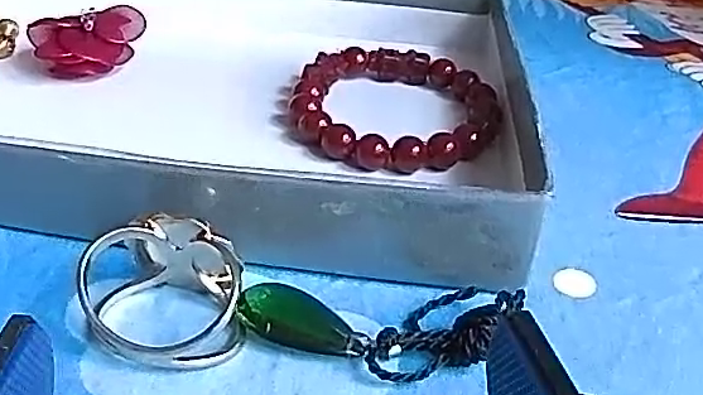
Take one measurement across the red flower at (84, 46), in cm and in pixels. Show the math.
True size ≈ 4.4 cm
Endpoints: (33, 55), (142, 36)
Size in pixels = √((142 − 33)² + (55 − 36)²) = 111 px
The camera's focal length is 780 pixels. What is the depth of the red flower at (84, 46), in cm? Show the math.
Depth = focal length × true size ÷ size in pixels = 780 × 4.4 ÷ 111 = 30.9 cm
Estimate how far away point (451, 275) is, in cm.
20.0
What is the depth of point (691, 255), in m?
0.21
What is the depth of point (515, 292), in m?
0.20
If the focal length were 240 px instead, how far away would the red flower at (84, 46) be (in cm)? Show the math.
Depth = focal length × true size ÷ size in pixels = 240 × 4.4 ÷ 111 = 9.5 cm
